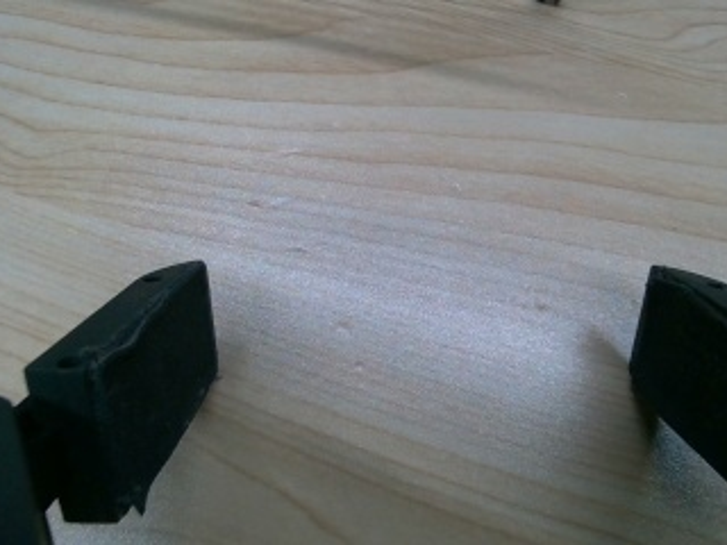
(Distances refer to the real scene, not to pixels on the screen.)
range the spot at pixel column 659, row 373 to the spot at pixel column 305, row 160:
89 mm.
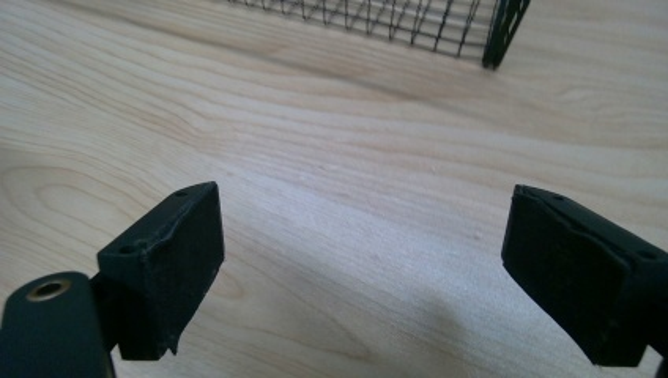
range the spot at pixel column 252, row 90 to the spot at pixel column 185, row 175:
57 mm.
